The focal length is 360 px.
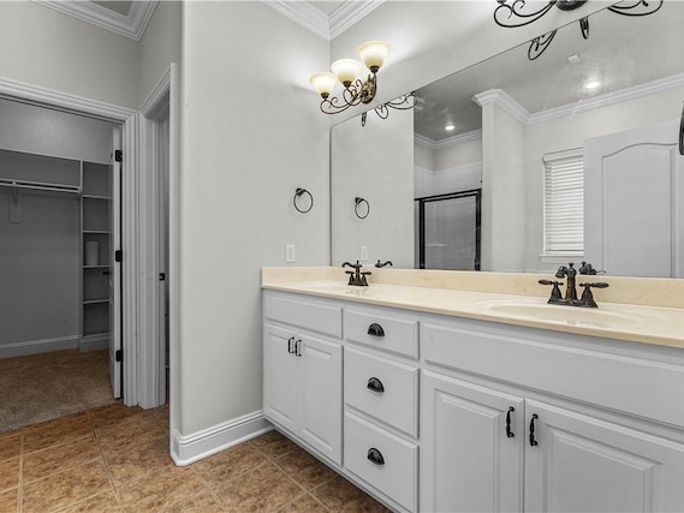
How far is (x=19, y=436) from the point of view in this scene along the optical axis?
81.4 inches

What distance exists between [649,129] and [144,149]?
108 inches

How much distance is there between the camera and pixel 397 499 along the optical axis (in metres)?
1.30

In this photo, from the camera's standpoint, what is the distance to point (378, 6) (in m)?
2.17

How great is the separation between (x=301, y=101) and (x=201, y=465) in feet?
7.07

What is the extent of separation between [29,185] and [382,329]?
3.97 m

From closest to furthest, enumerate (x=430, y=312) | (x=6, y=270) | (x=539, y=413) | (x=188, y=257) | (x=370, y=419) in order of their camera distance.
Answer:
1. (x=539, y=413)
2. (x=430, y=312)
3. (x=370, y=419)
4. (x=188, y=257)
5. (x=6, y=270)

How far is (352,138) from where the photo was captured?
2.33 metres

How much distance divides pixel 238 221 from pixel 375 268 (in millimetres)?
866

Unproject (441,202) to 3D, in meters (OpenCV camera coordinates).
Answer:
(0.54, -0.29, 1.91)

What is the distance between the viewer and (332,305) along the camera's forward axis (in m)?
1.58

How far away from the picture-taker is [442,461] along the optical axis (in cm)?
117

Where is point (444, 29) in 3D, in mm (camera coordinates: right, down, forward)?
(538, -1193, 1861)

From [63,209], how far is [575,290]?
4613 millimetres

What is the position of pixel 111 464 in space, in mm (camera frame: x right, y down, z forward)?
(-1153, 1040, 1799)

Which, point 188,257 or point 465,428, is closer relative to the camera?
point 465,428

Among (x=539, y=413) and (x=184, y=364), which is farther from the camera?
(x=184, y=364)

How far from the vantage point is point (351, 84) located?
7.15 ft

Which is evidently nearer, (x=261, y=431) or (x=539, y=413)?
(x=539, y=413)

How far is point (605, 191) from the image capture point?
135 centimetres

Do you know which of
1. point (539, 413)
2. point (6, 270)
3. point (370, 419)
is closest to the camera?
point (539, 413)

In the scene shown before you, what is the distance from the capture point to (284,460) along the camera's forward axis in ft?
5.98

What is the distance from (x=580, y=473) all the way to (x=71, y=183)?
470 cm
